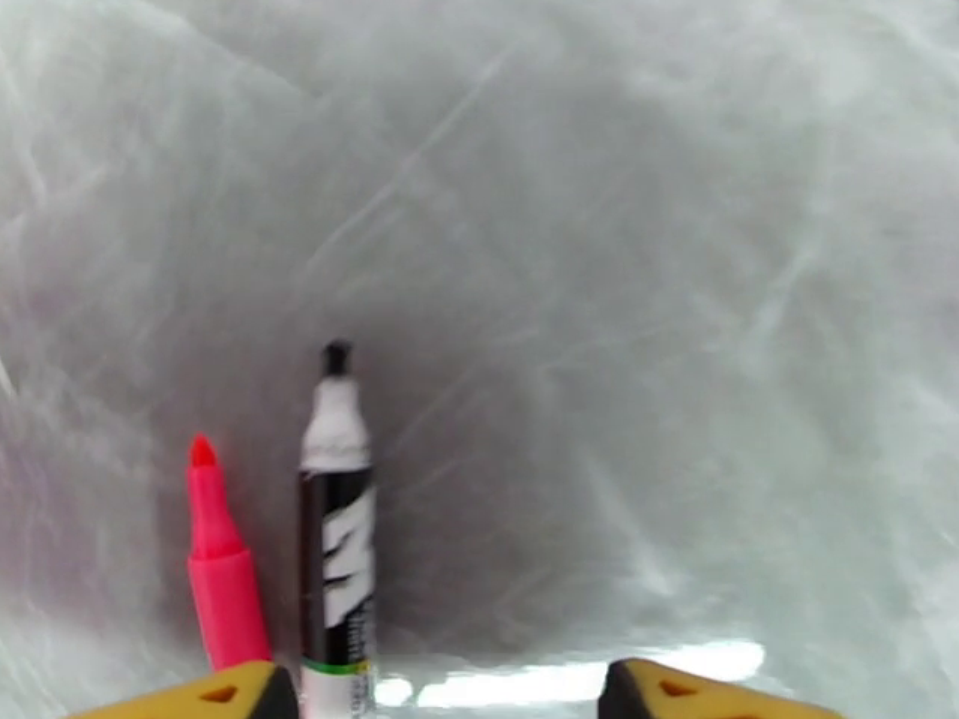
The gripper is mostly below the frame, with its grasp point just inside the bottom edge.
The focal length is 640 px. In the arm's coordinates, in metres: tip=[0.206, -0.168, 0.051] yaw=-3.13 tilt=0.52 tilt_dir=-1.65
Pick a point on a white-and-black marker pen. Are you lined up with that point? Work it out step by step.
White-and-black marker pen: at (339, 539)
Where the gripper would land: (451, 601)
Gap right in the picture ≈ -0.023 m
Gap up in the picture ≈ 0.017 m
Picture right, in the arm's axes = (cos(yaw), sin(yaw)) = (cos(-3.13), sin(-3.13)) = (-1.000, -0.012)
Picture up, in the arm's axes = (-sin(yaw), cos(yaw)) = (0.012, -1.000)
Move = gap right · picture right + gap up · picture up = -0.023 · (-1.000, -0.012) + 0.017 · (0.012, -1.000) = (0.023, -0.017) m
Goal = tip + move = (0.206, -0.168) + (0.023, -0.017) = (0.229, -0.185) m
Length of the move = √(0.023² + (-0.017)²) = 0.029 m
Lined up (within 0.02 m)? 0.029 ≥ 0.02, so no
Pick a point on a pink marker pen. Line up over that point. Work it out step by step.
Pink marker pen: at (222, 569)
Where the gripper would land: (451, 601)
Gap right in the picture ≈ -0.049 m
Gap up in the picture ≈ 0.010 m
Picture right, in the arm's axes = (cos(yaw), sin(yaw)) = (cos(-3.13), sin(-3.13)) = (-1.000, -0.012)
Picture up, in the arm's axes = (-sin(yaw), cos(yaw)) = (0.012, -1.000)
Move = gap right · picture right + gap up · picture up = -0.049 · (-1.000, -0.012) + 0.010 · (0.012, -1.000) = (0.049, -0.009) m
Goal = tip + move = (0.206, -0.168) + (0.049, -0.009) = (0.255, -0.177) m
Length of the move = √(0.049² + (-0.009)²) = 0.050 m
Already lined up (within 0.02 m)? 0.050 ≥ 0.02, so no
